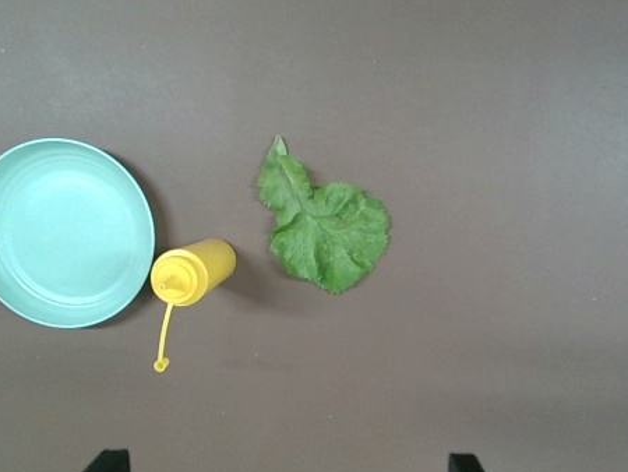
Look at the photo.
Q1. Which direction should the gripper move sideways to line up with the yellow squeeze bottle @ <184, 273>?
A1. left

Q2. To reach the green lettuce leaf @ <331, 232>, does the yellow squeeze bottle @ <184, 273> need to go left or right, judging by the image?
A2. right

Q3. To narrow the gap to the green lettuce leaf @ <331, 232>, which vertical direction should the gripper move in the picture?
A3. up

